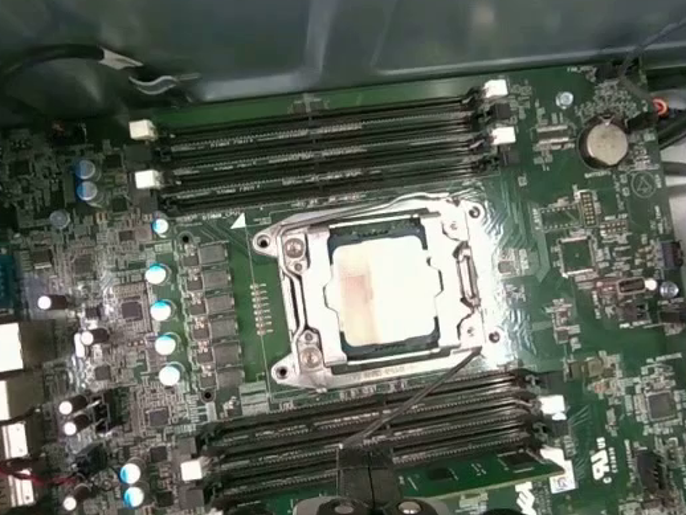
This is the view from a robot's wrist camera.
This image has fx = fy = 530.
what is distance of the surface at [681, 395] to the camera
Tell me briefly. Roughly 9.5 inches from the viewpoint.
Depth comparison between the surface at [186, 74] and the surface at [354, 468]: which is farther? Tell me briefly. The surface at [186, 74].
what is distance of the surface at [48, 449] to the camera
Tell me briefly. About 8.2 inches.
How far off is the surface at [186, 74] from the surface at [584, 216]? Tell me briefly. It's about 7.3 inches.
